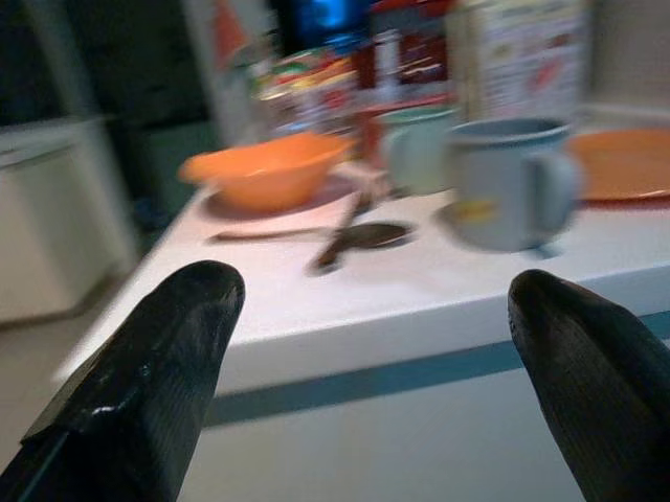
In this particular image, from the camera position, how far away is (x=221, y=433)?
0.299 meters

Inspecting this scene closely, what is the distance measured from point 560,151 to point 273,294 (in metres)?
0.213

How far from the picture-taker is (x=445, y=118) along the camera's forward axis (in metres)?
0.417

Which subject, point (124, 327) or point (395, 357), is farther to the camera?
point (395, 357)

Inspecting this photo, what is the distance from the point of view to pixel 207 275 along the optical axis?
8.8 cm

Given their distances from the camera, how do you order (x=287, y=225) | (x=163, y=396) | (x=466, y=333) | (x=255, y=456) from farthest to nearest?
1. (x=287, y=225)
2. (x=255, y=456)
3. (x=466, y=333)
4. (x=163, y=396)

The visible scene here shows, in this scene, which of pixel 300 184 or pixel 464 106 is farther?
pixel 464 106

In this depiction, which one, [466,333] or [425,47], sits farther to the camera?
[425,47]

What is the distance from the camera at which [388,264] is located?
0.316 meters

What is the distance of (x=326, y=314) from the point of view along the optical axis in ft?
0.881

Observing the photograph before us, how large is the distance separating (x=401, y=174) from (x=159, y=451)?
399 millimetres

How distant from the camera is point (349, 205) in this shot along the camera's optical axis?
45.0 centimetres

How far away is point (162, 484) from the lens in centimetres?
6.7

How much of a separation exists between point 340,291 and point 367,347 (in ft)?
0.149

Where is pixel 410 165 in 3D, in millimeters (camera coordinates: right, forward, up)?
(72, 432, 89)

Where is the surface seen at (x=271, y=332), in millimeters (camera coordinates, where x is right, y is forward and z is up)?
(-41, 259, -47)

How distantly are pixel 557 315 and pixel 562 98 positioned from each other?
585mm

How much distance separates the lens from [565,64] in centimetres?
54.5

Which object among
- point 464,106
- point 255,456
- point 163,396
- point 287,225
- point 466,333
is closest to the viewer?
point 163,396

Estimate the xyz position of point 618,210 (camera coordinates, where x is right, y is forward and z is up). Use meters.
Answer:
(0.220, 0.337, 0.034)

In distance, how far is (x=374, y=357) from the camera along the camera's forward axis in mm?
267

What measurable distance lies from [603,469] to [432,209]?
1.135 feet
